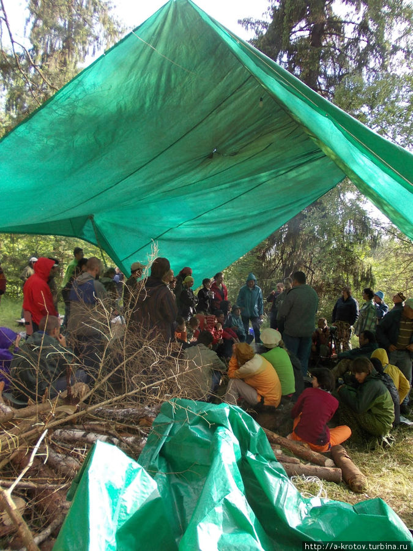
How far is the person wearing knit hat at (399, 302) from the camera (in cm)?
573.0
